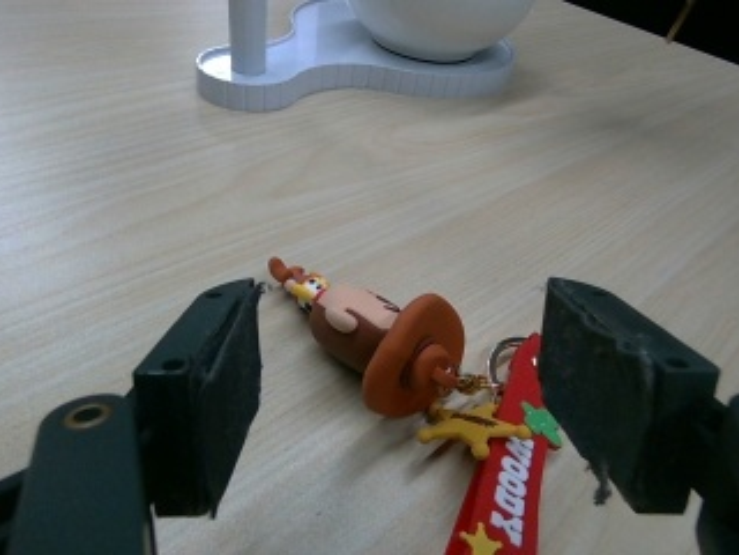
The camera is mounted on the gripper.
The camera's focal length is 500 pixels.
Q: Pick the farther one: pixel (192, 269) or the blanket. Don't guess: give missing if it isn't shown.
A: missing
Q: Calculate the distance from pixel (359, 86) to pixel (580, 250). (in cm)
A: 17.5 cm.
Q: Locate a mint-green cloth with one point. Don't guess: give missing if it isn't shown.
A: missing
